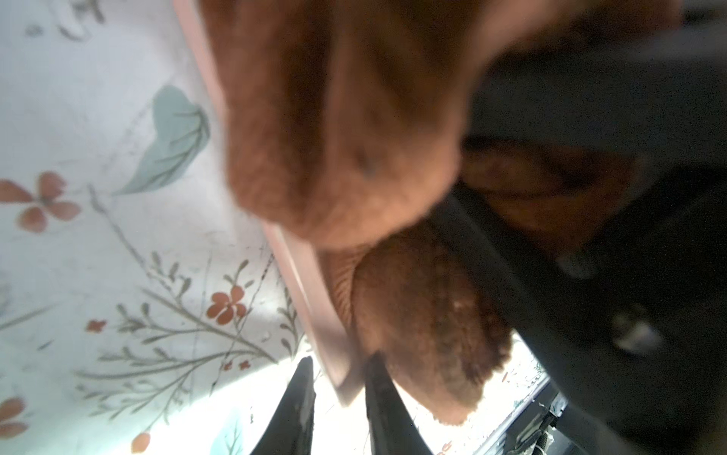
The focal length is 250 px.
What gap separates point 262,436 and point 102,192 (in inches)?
2.62

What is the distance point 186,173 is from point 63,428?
0.078 metres

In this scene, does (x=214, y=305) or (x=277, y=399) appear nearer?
(x=214, y=305)

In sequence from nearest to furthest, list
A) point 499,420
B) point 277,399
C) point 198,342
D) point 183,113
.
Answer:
point 183,113 → point 198,342 → point 277,399 → point 499,420

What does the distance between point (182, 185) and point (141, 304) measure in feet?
0.113

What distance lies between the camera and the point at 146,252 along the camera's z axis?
7.0 centimetres

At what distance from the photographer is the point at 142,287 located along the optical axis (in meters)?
0.072

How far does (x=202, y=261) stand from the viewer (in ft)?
0.253

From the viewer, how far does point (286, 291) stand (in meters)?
0.094

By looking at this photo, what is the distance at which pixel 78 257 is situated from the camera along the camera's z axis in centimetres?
6.3

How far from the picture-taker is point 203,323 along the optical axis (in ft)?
0.273

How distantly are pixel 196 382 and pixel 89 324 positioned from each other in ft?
0.121

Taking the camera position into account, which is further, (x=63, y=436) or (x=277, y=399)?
(x=277, y=399)

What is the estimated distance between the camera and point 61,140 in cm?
5.6

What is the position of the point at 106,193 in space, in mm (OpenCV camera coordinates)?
(-59, -7, 62)

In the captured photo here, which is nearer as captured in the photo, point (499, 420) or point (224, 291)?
point (224, 291)

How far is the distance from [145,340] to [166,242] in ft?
0.099

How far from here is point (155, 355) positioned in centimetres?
7.9

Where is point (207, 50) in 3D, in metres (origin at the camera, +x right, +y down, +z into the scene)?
(-0.034, -0.039, 0.061)

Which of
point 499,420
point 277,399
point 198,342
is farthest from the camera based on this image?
point 499,420

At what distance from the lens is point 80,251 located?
2.47 inches

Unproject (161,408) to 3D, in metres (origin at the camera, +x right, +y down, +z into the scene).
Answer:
(-0.062, 0.057, 0.085)
